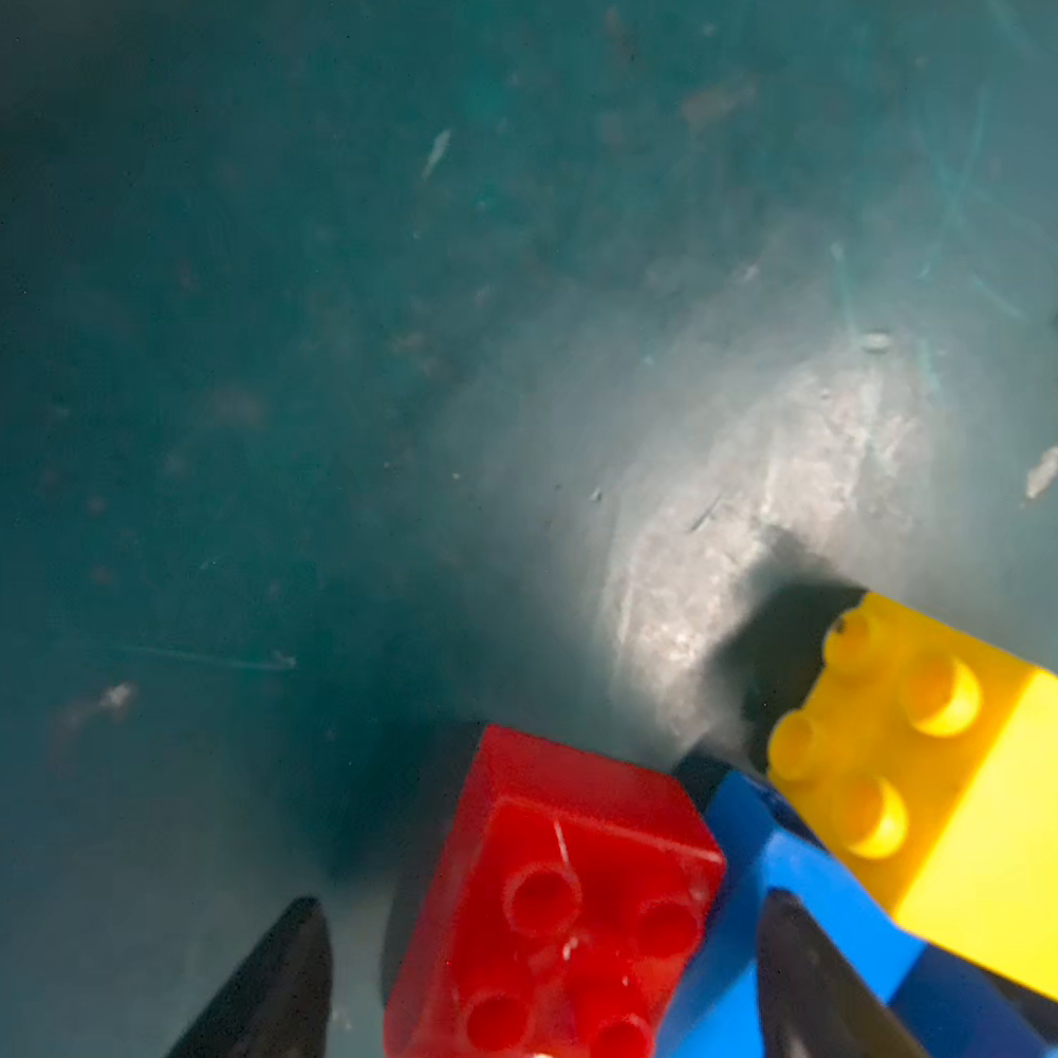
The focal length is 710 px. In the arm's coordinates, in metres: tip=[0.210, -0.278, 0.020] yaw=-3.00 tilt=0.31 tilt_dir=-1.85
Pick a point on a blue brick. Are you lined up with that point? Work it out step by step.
Blue brick: pixel (711, 1039)
Going straight down, the gripper lands at: (536, 903)
Offset right in the picture ~ 0.023 m
Offset up in the picture ~ -0.016 m
Picture right, in the arm's axes = (cos(yaw), sin(yaw)) = (cos(-3.00), sin(-3.00)) = (-0.990, -0.141)
Picture up, in the arm's axes = (-sin(yaw), cos(yaw)) = (0.141, -0.990)
Move = offset right * picture right + offset up * picture up = 0.023 * (-0.990, -0.141) + (-0.016) * (0.141, -0.990) = (-0.025, 0.013) m
Target = tip + move = (0.210, -0.278) + (-0.025, 0.013) = (0.185, -0.265) m
Length of the move = sqrt((-0.025)**2 + 0.013**2) = 0.028 m
Lined up (within 0.02 m)? 0.028 >= 0.02, so no
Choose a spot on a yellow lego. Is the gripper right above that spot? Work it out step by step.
Yellow lego: pixel (1035, 836)
Going straight down, the gripper lands at: (536, 903)
Offset right in the picture ~ 0.058 m
Offset up in the picture ~ 0.014 m
Picture right, in the arm's axes = (cos(yaw), sin(yaw)) = (cos(-3.00), sin(-3.00)) = (-0.990, -0.141)
Picture up, in the arm's axes = (-sin(yaw), cos(yaw)) = (0.141, -0.990)
Move = offset right * picture right + offset up * picture up = 0.058 * (-0.990, -0.141) + 0.014 * (0.141, -0.990) = (-0.055, -0.022) m
Target = tip + move = (0.210, -0.278) + (-0.055, -0.022) = (0.155, -0.300) m
Length of the move = sqrt((-0.055)**2 + (-0.022)**2) = 0.059 m
Lined up (within 0.02 m)? 0.059 >= 0.02, so no
